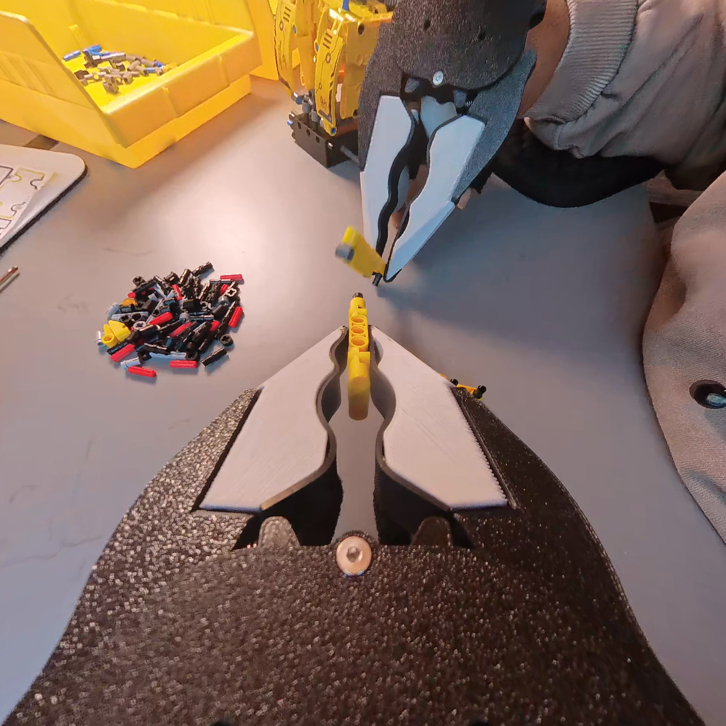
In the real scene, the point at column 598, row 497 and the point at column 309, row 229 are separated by 27 cm, point to point.
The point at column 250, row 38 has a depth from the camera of 32 cm.
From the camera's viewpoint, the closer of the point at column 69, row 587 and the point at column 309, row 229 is the point at column 69, row 587.
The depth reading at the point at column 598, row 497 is 16 cm.
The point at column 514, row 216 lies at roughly 27 cm from the camera.
